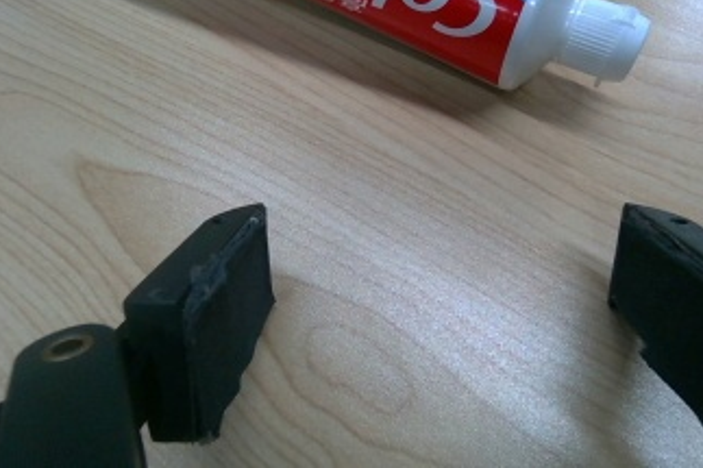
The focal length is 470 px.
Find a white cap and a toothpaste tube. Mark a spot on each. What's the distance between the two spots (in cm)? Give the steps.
White cap: pixel (606, 29), depth: about 11.0 cm
Toothpaste tube: pixel (482, 5), depth: about 10.7 cm
Difference across the image: about 3.0 cm
Depth difference = 11.0 - 10.7 = 0.3 cm
Distance = sqrt(difference across the image^2 + depth difference^2) = sqrt(3.0^2 + 0.3^2) = 3.0 cm
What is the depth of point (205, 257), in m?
0.07
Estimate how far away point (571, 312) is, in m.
0.10
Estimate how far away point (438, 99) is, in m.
0.13
